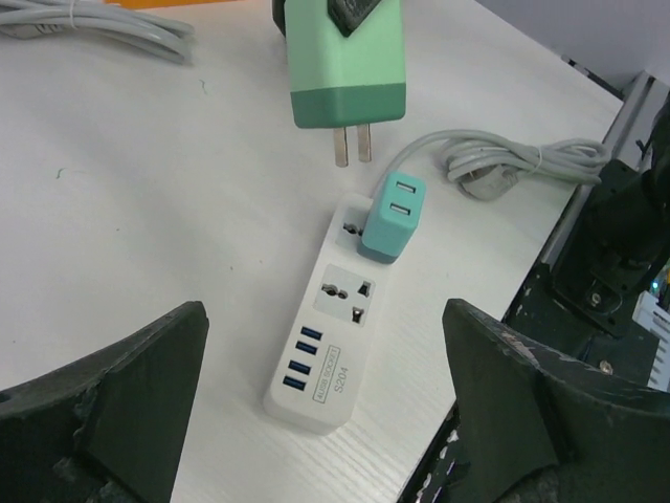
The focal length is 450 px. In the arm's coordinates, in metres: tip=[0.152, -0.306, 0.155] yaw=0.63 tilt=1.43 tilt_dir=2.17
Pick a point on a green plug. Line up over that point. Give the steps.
Green plug: at (347, 63)
Going straight down, the gripper lands at: (277, 395)
Offset right in the picture: about -0.001 m
Offset up in the picture: about 0.075 m
Picture right, in the arm's axes = (cos(yaw), sin(yaw)) = (cos(0.63), sin(0.63)) = (0.808, 0.589)
Picture up, in the arm's axes = (-sin(yaw), cos(yaw)) = (-0.589, 0.808)
Move = offset right * picture right + offset up * picture up = -0.001 * (0.808, 0.589) + 0.075 * (-0.589, 0.808) = (-0.045, 0.060) m
Goal = tip + move = (0.152, -0.306) + (-0.045, 0.060) = (0.107, -0.246) m
Length of the move = sqrt((-0.045)^2 + 0.060^2) = 0.075 m
Lined up before the move (within 0.02 m)? 0.075 >= 0.02, so no
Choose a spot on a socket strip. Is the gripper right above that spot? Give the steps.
Socket strip: at (335, 335)
Going straight down, the gripper lands at: (277, 395)
Offset right in the picture: about 0.032 m
Offset up in the picture: about 0.036 m
Picture right, in the arm's axes = (cos(yaw), sin(yaw)) = (cos(0.63), sin(0.63)) = (0.808, 0.589)
Picture up, in the arm's axes = (-sin(yaw), cos(yaw)) = (-0.589, 0.808)
Move = offset right * picture right + offset up * picture up = 0.032 * (0.808, 0.589) + 0.036 * (-0.589, 0.808) = (0.005, 0.048) m
Goal = tip + move = (0.152, -0.306) + (0.005, 0.048) = (0.157, -0.258) m
Length of the move = sqrt(0.005^2 + 0.048^2) = 0.048 m
Lined up (within 0.02 m)? 0.048 >= 0.02, so no
